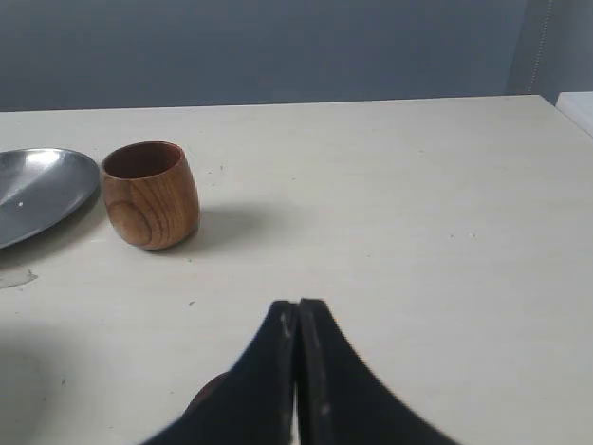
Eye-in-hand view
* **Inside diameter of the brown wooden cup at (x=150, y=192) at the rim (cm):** 6.1 cm
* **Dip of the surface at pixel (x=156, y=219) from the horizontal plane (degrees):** 88 deg
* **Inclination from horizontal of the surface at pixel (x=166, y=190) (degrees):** 79 deg
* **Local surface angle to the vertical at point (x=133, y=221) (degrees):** 1 deg
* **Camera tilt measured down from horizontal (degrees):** 37 deg
